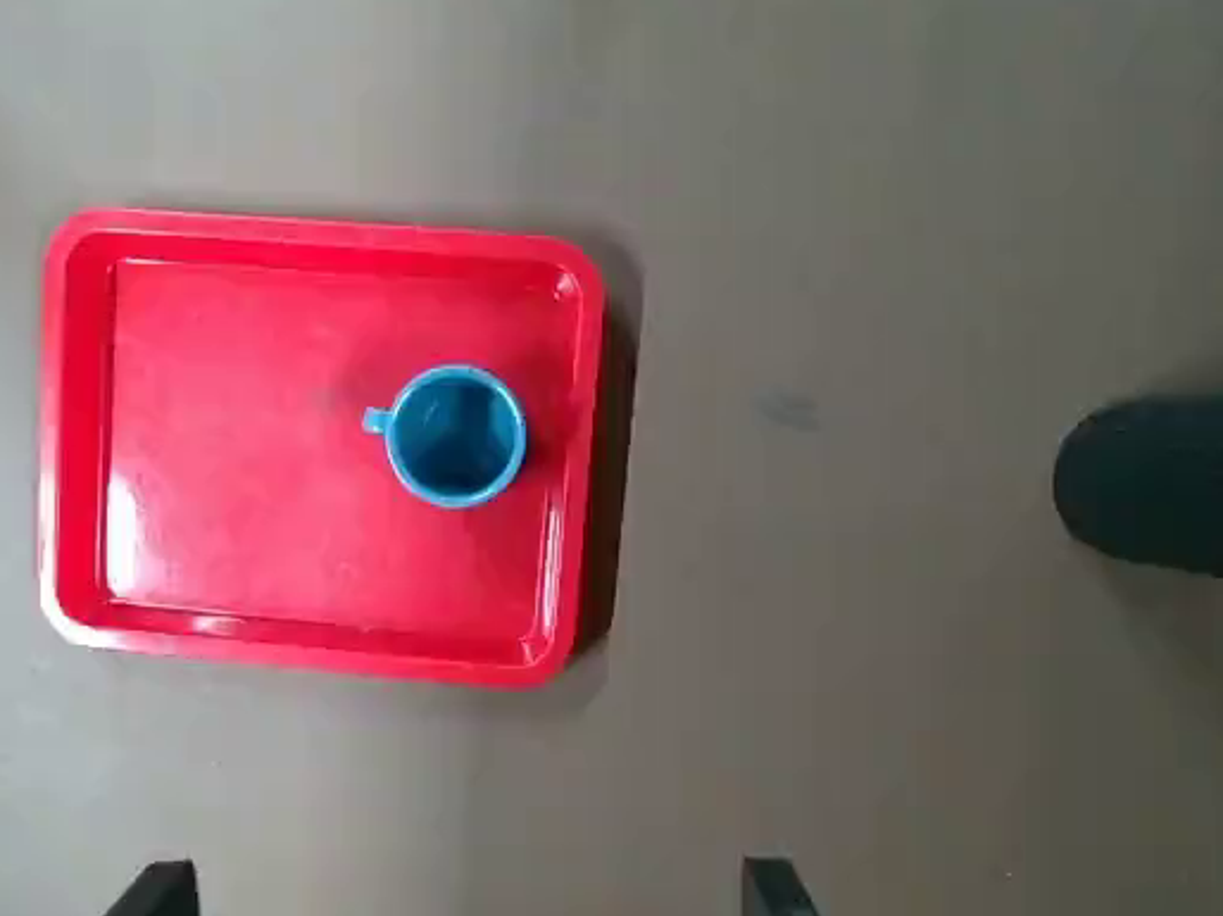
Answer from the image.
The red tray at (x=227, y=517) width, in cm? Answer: Just about 33.2 centimeters.
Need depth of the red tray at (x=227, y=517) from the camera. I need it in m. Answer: 0.584 meters.
